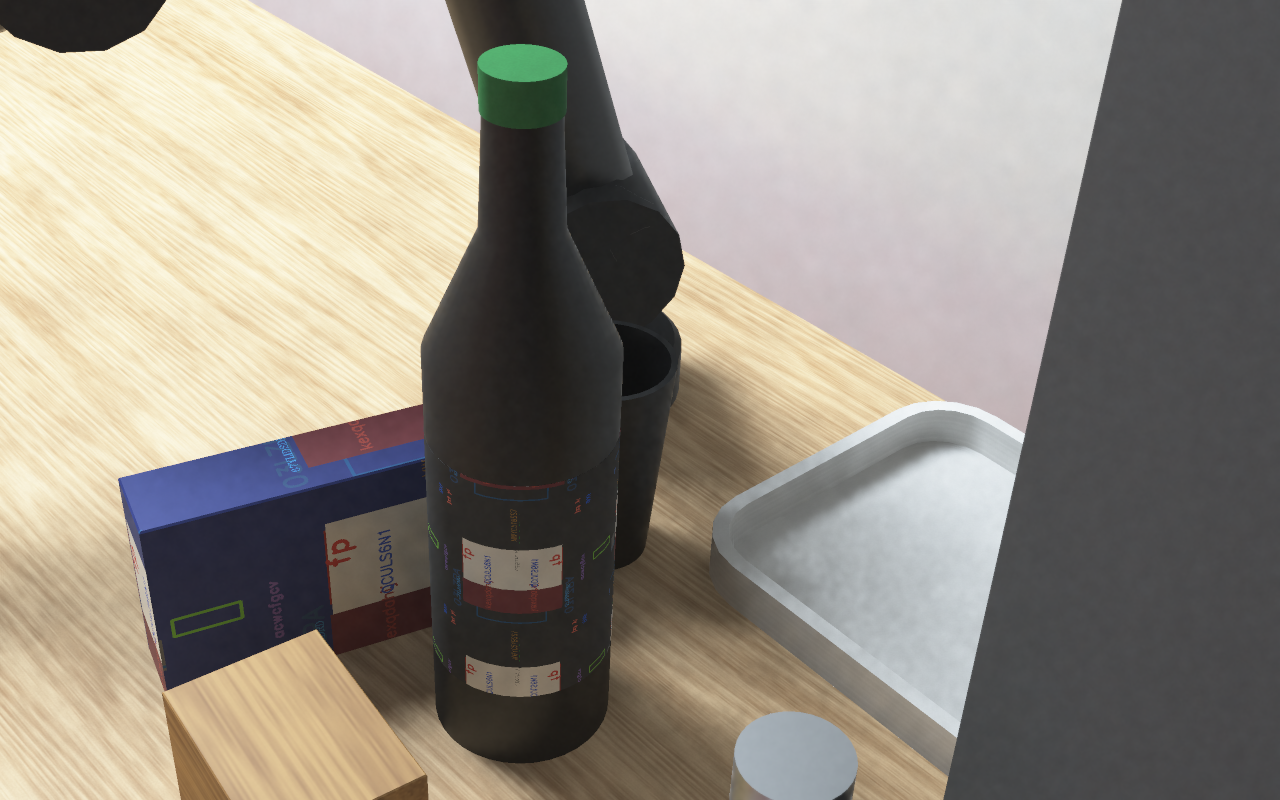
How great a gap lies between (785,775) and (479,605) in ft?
0.888

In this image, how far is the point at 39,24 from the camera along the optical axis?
680mm

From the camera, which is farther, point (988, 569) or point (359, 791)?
point (988, 569)

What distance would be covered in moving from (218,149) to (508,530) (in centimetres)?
60.4

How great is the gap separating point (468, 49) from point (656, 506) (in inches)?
9.63

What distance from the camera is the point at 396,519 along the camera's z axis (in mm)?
714

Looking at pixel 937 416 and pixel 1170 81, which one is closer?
pixel 1170 81

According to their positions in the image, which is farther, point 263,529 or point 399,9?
point 399,9

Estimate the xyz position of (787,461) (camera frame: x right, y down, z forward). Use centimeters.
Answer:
(7.8, 3.3, 87.3)

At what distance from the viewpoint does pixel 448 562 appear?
0.646 metres

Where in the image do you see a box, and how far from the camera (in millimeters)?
[283,545], 694 millimeters

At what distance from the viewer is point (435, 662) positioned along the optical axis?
2.290 ft

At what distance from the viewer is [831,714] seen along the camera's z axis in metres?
0.727

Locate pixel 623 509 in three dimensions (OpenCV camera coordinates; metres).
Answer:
(-0.008, 0.051, 0.772)

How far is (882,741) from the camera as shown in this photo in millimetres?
715

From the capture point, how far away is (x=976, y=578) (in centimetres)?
79.9

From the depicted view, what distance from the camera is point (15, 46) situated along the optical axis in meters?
1.250

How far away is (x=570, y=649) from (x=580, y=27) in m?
0.295
